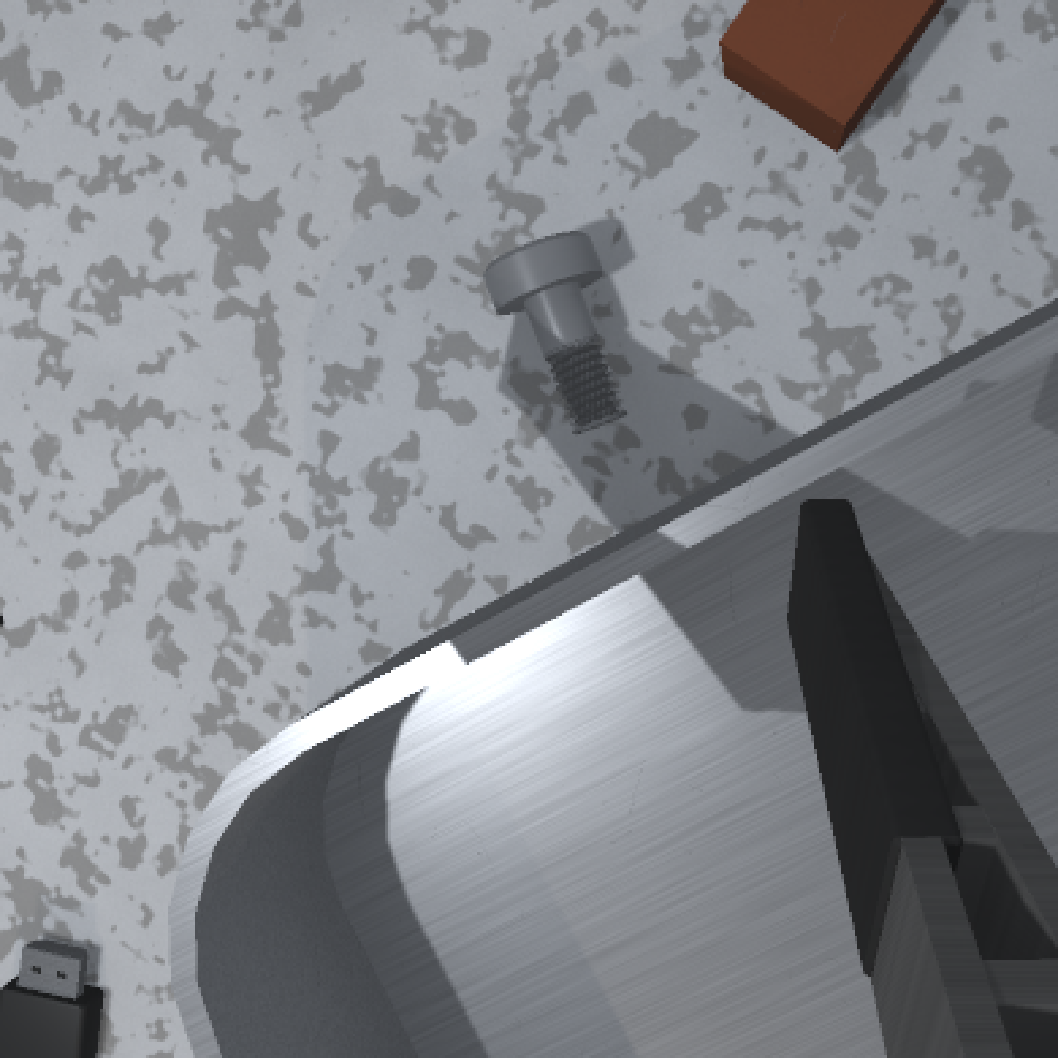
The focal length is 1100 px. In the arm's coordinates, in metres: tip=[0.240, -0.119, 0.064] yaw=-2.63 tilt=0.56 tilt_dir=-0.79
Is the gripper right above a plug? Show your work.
Plug: at (50, 1005)
Going straight down, the gripper lands at: (570, 485)
Offset right in the image ≈ -0.112 m
Offset up in the image ≈ -0.114 m
Image right, in the arm's axes = (cos(yaw), sin(yaw)) = (cos(-2.63), sin(-2.63)) = (-0.872, -0.490)
Image up, in the arm's axes = (-sin(yaw), cos(yaw)) = (0.490, -0.872)
Move = offset right × image right + offset up × image up = -0.112 × (-0.872, -0.490) + (-0.114) × (0.490, -0.872) = (0.042, 0.154) m
New position = tip + move = (0.240, -0.119) + (0.042, 0.154) = (0.282, 0.035) m
Length of the move = √(0.042² + 0.154²) = 0.160 m
Lined up (within 0.02 m)? 0.160 ≥ 0.02, so no
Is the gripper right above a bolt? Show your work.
Bolt: at (560, 318)
Going straight down, the gripper lands at: (570, 485)
Offset right in the image ≈ 0.001 m
Offset up in the image ≈ 0.034 m
Image right, in the arm's axes = (cos(yaw), sin(yaw)) = (cos(-2.63), sin(-2.63)) = (-0.872, -0.490)
Image up, in the arm's axes = (-sin(yaw), cos(yaw)) = (0.490, -0.872)
Move = offset right × image right + offset up × image up = 0.001 × (-0.872, -0.490) + 0.034 × (0.490, -0.872) = (0.016, -0.030) m
New position = tip + move = (0.240, -0.119) + (0.016, -0.030) = (0.256, -0.149) m
Length of the move = √(0.016² + (-0.030)²) = 0.034 m
Lined up (within 0.02 m)? 0.034 ≥ 0.02, so no
